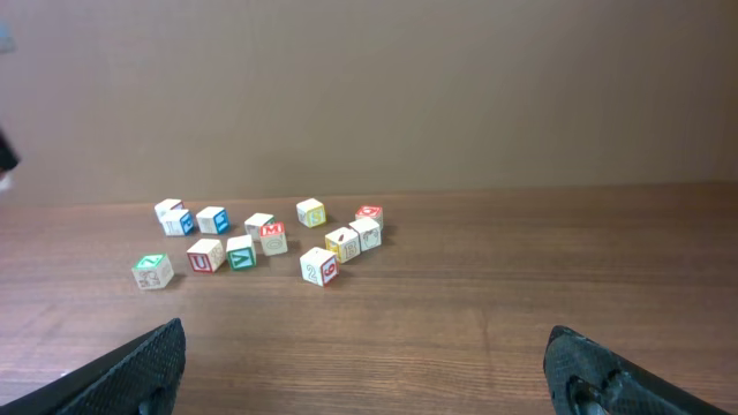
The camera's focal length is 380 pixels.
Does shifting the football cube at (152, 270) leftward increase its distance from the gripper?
yes
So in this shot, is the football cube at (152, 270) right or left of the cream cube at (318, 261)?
left
